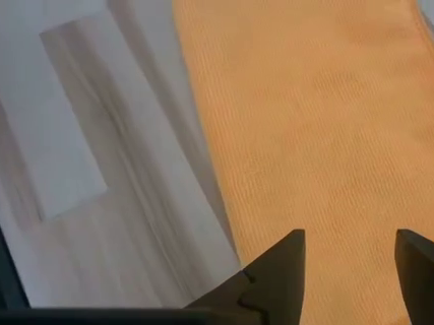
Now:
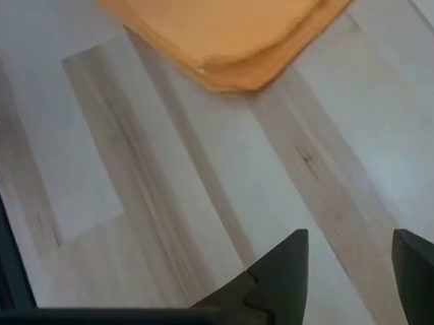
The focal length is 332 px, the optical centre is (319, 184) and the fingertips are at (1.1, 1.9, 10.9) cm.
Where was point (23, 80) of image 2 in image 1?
out of view
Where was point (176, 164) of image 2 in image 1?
[160, 140]
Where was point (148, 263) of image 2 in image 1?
[135, 241]
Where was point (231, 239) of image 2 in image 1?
[217, 215]
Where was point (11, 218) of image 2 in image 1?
out of view
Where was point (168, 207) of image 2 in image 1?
[153, 185]
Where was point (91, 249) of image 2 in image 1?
[76, 227]
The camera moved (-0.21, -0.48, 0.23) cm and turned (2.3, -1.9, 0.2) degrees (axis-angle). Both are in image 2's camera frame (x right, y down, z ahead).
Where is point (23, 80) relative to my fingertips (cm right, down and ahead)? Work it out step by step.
Same point in image 1: out of view, so can't triangulate
Estimated depth ~ 20.1 cm
Right of the camera ~ -18.1 cm
Down from the camera ~ -6.4 cm
Offset = (right, down, depth) - fingertips = (-18.1, -6.4, 20.1) - (1.1, 1.9, 10.9) = (-19.2, -8.3, 9.2) cm
Is that point where the fingertips would close? no
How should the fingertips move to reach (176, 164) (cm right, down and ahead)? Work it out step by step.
Same point in image 1: (160, 140)
Lens distortion: small
With the camera's turn undone = (160, 140) rotated by (-2.3, 1.9, -0.2) degrees = (174, 155)
Disparity in y = 155 - 164 = -9 px, too small to triangulate
Estimated depth ~ 18.6 cm
Right of the camera = (x - centre x) * depth / focal length = (176 - 319) * 18.6 / 332 = -8.0 cm
Down from the camera = (y - centre y) * depth / focal length = (164 - 184) * 18.6 / 332 = -1.1 cm
Offset = (right, down, depth) - fingertips = (-8.0, -1.1, 18.6) - (1.1, 1.9, 10.9) = (-9.1, -3.0, 7.7) cm
Is that point where the fingertips would close? no
